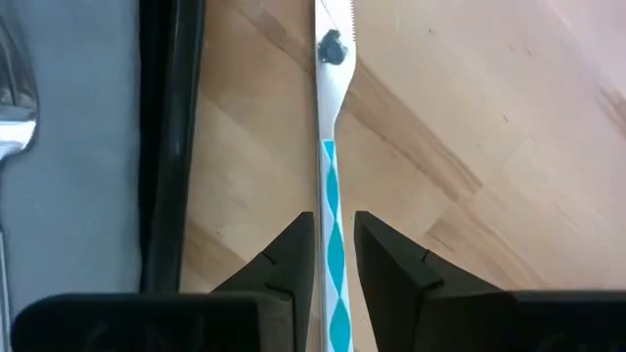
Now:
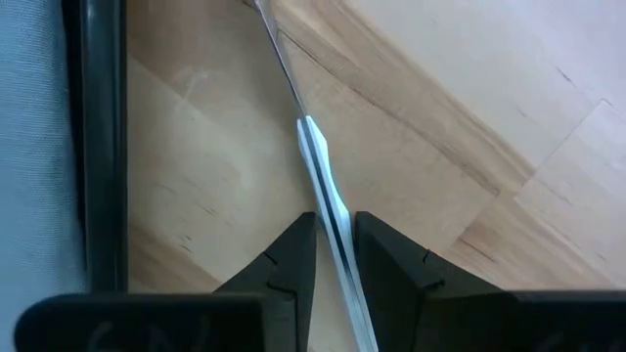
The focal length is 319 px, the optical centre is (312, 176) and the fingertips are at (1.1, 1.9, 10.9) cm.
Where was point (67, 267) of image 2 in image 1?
[125, 256]
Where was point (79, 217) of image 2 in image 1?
[142, 204]
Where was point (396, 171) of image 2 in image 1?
[384, 180]
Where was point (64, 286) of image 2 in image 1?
[122, 272]
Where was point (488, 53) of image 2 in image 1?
[456, 98]
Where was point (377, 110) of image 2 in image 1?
[373, 134]
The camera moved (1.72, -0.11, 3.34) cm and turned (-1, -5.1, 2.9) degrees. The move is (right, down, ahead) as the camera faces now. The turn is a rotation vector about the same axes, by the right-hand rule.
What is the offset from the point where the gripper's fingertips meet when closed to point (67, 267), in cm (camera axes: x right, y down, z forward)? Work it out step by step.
In image 1: (125, 256)
Lens distortion: small
With the camera's turn undone = (125, 256) rotated by (1, 5.1, -2.9) degrees = (166, 255)
Shift in x = 166 - 67 = 99 px
Pixels from centre = 166 - 312 = -146 px
Depth = (focal length × move right - pixels from centre × move ahead) / shift = (319 × 1.72 - (-146) × 3.34) / 99 = (548.68 - (-487.64)) / 99 = 1036.32 / 99 = 10.5 cm
Right of the camera = (x - centre x) × depth / focal length = (67 - 312) × 10.5 / 319 = -8.1 cm
Down from the camera = (y - centre y) × depth / focal length = (267 - 176) × 10.5 / 319 = 3.0 cm
Offset = (right, down, depth) - fingertips = (-8.1, 3.0, 10.5) - (1.1, 1.9, 10.9) = (-9.2, 1.1, -0.4) cm
Would closing now pinch that exact spot? no
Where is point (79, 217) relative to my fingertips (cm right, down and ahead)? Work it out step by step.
In image 1: (142, 204)
Lens distortion: small
With the camera's turn undone = (142, 204) rotated by (1, 5.1, -2.9) degrees = (179, 205)
Shift in x = 179 - 79 = 100 px
Pixels from centre = 179 - 312 = -133 px
Depth = (focal length × move right - pixels from centre × move ahead) / shift = (319 × 1.72 - (-133) × 3.34) / 100 = (548.68 - (-444.22)) / 100 = 992.9 / 100 = 9.9 cm
Right of the camera = (x - centre x) × depth / focal length = (79 - 312) × 9.9 / 319 = -7.2 cm
Down from the camera = (y - centre y) × depth / focal length = (217 - 176) × 9.9 / 319 = 1.3 cm
Offset = (right, down, depth) - fingertips = (-7.2, 1.3, 9.9) - (1.1, 1.9, 10.9) = (-8.3, -0.6, -1.0) cm
Would closing now pinch that exact spot? no
